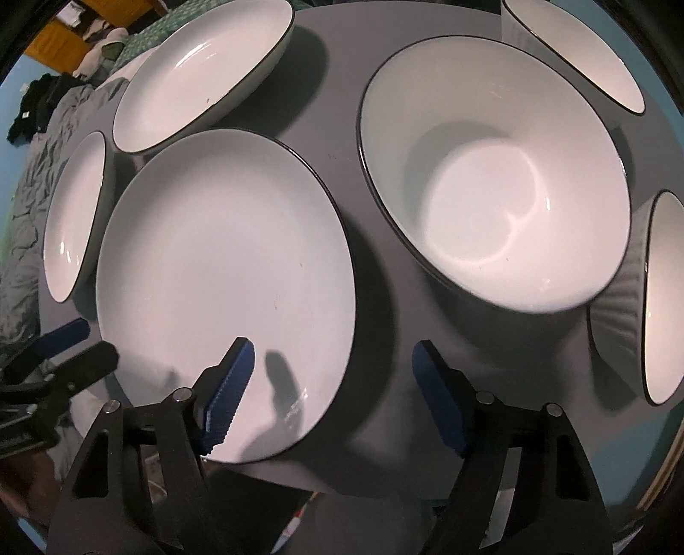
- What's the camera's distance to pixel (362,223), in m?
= 0.126
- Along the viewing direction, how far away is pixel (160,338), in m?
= 0.149
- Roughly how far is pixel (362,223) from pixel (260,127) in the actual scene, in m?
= 0.090
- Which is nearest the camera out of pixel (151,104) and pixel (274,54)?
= pixel (274,54)
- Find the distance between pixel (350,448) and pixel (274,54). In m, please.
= 0.236
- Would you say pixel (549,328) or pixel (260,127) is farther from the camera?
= pixel (260,127)
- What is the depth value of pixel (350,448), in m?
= 0.123
